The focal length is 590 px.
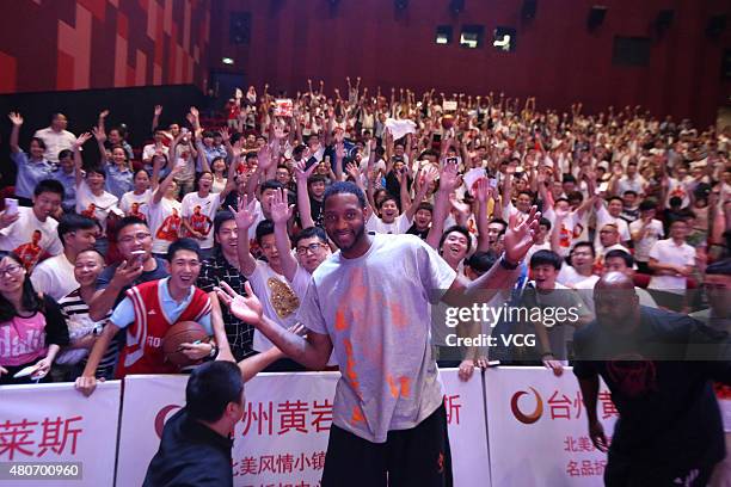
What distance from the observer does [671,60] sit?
1855 cm

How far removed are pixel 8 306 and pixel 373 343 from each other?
1.92 m

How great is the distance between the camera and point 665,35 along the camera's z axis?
1847 centimetres

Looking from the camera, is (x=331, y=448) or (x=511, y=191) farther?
(x=511, y=191)

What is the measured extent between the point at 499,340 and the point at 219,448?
1941mm

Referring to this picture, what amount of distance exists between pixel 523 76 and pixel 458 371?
1715cm

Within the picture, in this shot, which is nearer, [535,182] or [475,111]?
[535,182]

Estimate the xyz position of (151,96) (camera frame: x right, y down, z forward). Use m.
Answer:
(-4.40, -3.03, 12.14)

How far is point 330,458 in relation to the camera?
7.33 ft

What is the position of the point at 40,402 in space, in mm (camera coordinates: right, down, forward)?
(-1528, 749, 2777)

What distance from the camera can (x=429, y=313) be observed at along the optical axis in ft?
7.54

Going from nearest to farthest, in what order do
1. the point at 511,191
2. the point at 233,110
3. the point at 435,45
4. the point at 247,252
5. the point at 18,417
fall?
the point at 18,417 → the point at 247,252 → the point at 511,191 → the point at 233,110 → the point at 435,45

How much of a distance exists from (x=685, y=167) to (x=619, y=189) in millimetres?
1577

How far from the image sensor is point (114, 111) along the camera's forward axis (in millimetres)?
10070

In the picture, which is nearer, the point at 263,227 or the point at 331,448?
the point at 331,448

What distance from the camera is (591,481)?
3254 mm

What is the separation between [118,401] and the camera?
2881 mm

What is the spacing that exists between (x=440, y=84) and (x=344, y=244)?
17.4 m

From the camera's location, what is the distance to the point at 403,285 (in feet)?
7.14

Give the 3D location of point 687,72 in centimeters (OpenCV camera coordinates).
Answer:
(1007, -536, 1852)

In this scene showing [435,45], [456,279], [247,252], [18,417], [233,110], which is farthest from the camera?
[435,45]

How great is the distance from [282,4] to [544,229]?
15.4m

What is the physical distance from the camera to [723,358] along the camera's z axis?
2377 millimetres
